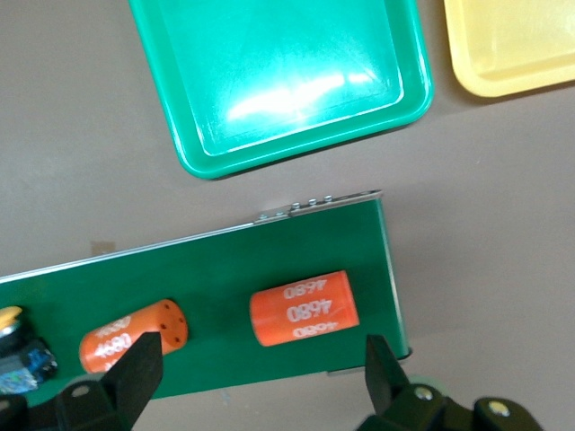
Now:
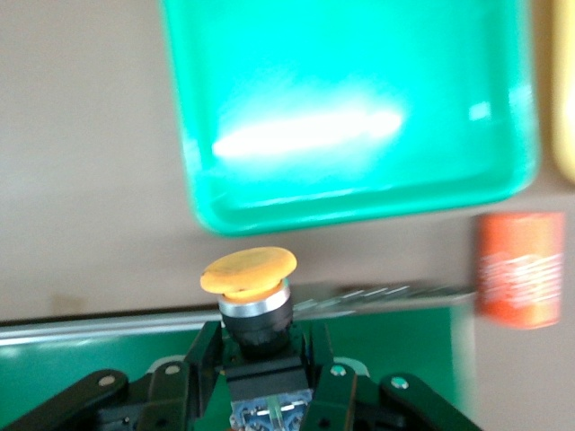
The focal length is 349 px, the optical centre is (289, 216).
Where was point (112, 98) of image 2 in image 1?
[109, 86]
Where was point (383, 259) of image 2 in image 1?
[331, 181]
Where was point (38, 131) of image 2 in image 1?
[60, 120]
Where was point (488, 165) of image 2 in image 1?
[405, 94]
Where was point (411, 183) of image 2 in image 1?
[345, 117]
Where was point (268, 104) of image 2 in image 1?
[225, 72]
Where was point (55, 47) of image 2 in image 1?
[61, 53]
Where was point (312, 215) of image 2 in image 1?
[268, 152]
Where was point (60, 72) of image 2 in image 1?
[68, 72]
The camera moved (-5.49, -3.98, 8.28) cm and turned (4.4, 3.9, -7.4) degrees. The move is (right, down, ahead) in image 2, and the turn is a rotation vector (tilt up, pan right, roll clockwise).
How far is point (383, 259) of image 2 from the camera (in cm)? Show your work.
In image 1: (331, 181)
Lens distortion: small
Without the rotation = (331, 181) rotated by (-4.4, -3.9, 7.4) degrees = (309, 212)
Parallax in x = 309 − 383 = -74 px
Pixels from centre = 309 − 289 = 20 px
Depth = (focal length × move right − pixels from centre × move ahead) / parallax = (349 × (-5.49) − 20 × 8.28) / (-74) = (-1916.01 − 165.6) / (-74) = -2081.61 / (-74) = 28.1 cm
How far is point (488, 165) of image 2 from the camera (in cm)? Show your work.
In image 1: (405, 94)
Lens distortion: small
Without the rotation = (405, 94) rotated by (-4.4, -3.9, 7.4) degrees = (389, 139)
Parallax in x = 389 − 488 = -99 px
Pixels from centre = 389 − 289 = 100 px
Depth = (focal length × move right − pixels from centre × move ahead) / parallax = (349 × (-5.49) − 100 × 8.28) / (-99) = (-1916.01 − 828) / (-99) = -2744.01 / (-99) = 27.7 cm
